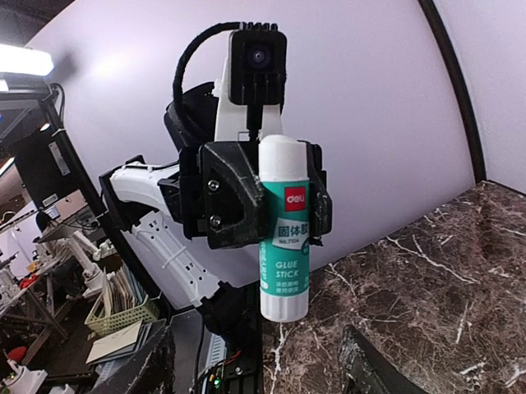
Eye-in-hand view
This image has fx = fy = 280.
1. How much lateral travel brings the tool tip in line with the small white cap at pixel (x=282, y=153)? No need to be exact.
0.01 m to the right
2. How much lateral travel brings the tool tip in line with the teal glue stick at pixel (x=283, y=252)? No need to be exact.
0.01 m to the right
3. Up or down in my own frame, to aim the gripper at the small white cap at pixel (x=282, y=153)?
up
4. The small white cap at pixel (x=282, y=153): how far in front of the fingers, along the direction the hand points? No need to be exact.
0.05 m
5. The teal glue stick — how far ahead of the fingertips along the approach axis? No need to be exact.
0.03 m
